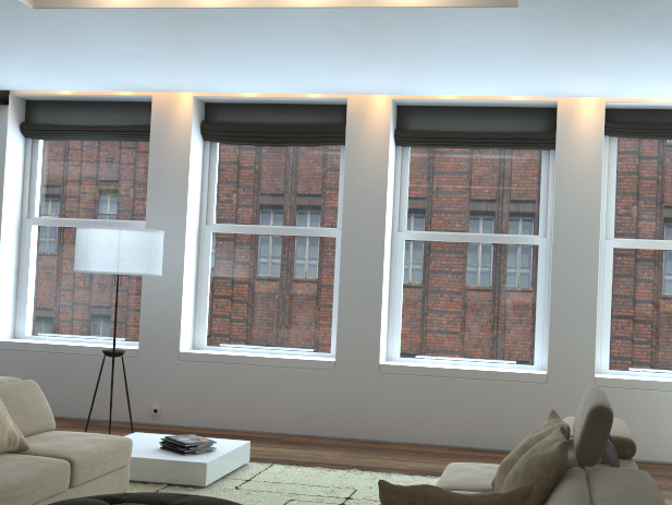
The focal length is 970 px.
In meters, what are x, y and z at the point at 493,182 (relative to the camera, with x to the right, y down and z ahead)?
(1.42, -0.63, 8.63)

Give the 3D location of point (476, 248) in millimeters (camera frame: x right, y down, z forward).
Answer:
(1261, -39, 8603)

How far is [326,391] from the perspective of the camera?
336 inches

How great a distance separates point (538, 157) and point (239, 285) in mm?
2998

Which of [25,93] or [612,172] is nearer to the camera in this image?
[612,172]

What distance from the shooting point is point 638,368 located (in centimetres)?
825

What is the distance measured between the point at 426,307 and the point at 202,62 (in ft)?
9.70

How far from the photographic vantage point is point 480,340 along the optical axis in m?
8.57

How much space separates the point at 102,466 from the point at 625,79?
4570 mm

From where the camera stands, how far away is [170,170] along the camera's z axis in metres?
8.93

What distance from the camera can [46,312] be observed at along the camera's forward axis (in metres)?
9.52

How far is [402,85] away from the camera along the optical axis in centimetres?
785

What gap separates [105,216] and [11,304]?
1237 mm

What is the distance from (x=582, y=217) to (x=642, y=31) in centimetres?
254

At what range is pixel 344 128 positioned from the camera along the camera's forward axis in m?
8.79

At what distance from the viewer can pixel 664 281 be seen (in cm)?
823

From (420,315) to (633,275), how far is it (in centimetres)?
190

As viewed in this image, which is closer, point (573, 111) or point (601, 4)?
point (601, 4)

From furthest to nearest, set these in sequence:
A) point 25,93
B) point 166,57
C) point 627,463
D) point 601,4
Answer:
point 25,93 → point 166,57 → point 601,4 → point 627,463

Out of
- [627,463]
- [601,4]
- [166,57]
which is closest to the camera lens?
[627,463]

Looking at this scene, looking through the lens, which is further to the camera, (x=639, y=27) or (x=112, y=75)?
(x=112, y=75)

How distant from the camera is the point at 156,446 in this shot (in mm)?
6801

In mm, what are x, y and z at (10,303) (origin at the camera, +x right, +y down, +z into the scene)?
(-3124, 491, 9495)
